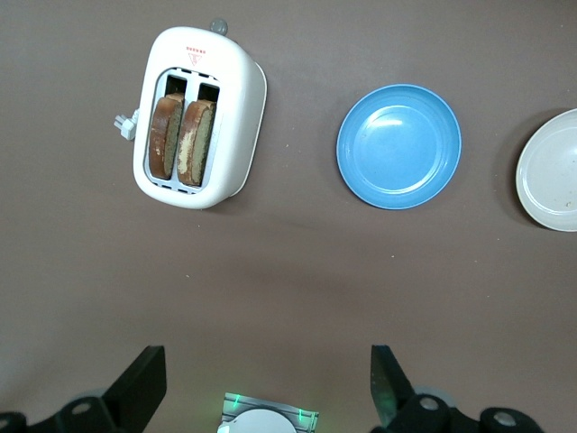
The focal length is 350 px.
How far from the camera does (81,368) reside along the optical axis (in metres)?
0.724

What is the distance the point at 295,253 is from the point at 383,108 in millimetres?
289

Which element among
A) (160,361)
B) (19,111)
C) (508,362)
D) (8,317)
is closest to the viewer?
(160,361)

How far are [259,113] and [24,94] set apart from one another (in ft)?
1.381

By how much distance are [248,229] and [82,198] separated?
1.025ft

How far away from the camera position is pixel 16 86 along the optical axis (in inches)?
23.60

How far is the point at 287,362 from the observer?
2.266ft

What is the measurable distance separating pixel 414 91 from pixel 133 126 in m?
0.460

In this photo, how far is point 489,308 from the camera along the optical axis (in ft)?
2.102

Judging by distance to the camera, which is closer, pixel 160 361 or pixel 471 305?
pixel 160 361

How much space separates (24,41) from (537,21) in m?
0.826

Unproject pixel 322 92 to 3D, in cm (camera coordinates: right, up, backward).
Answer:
(5.0, 21.0, -57.3)

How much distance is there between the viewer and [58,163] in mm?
626

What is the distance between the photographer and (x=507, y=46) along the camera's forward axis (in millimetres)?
542

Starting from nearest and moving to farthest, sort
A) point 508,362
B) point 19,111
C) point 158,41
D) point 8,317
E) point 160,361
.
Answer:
point 160,361
point 158,41
point 19,111
point 508,362
point 8,317

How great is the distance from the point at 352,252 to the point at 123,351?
0.508 meters

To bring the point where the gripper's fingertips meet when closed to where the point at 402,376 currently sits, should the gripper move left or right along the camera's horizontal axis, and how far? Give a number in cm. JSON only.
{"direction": "right", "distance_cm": 4.9}

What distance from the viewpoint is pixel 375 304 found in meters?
0.652

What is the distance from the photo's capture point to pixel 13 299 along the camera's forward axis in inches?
27.37

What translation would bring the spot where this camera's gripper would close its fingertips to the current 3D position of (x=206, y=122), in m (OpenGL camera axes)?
(-0.095, 0.183, -0.265)

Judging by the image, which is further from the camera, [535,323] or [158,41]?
[535,323]

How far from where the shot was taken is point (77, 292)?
2.243 ft

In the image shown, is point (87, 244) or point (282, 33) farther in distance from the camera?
point (87, 244)

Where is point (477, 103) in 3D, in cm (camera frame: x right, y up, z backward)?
(30.2, 19.0, -56.3)

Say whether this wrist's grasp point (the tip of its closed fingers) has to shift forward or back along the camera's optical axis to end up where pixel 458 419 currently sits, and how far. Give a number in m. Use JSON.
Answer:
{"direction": "back", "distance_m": 0.062}

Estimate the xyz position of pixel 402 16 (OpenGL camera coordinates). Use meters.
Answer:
(0.173, 0.318, -0.542)

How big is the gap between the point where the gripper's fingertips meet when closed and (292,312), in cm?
51.5
